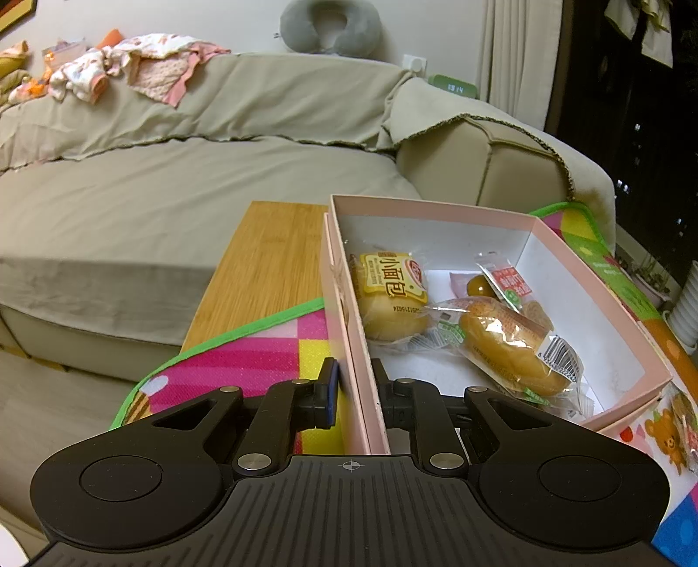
Could a parallel gripper set to 2 centimetres close around the yellow label?

no

Need depth of the yellow bun located at <497, 333> from the camera. A rough figure will do. Don't use digits.

sixteen centimetres

What depth would a depth sensor at the camera report for the wooden board located at <267, 272>? A rough figure will do. Don't use digits.

twenty-seven centimetres

Which is the more faraway one, the yellow label or the pink box?

the pink box

